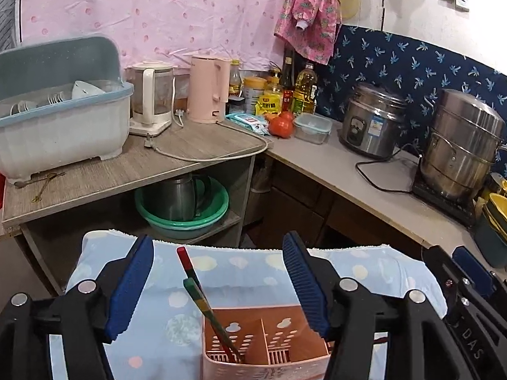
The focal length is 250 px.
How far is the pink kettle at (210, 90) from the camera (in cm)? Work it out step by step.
Physical size ~ 14.5 cm
Opposite edges: (188, 89), (228, 92)
Size in pixels = sqrt((228 - 188)**2 + (92 - 89)**2) = 40 px
Depth = focal length * physical size / size in pixels = 250 * 14.5 / 40 = 90.6 cm
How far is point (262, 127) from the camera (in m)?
0.93
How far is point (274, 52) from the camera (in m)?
1.16
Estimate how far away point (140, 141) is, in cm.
74.2
